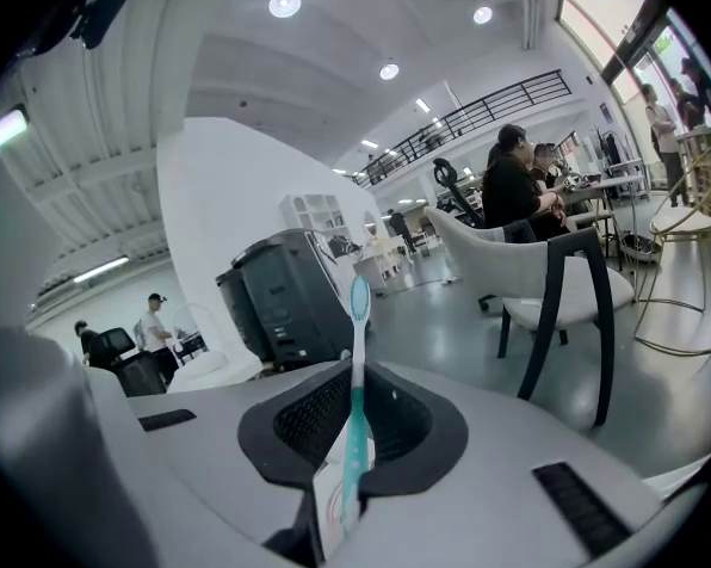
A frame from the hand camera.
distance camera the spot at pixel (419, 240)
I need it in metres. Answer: 5.237 metres
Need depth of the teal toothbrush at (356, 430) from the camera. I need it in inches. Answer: 3.9 inches
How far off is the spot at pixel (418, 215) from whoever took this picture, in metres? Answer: 5.308 metres
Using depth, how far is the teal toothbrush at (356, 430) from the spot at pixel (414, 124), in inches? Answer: 256.3 inches
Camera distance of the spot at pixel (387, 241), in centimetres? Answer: 363.4 centimetres
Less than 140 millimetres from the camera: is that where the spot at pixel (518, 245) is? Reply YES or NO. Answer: NO
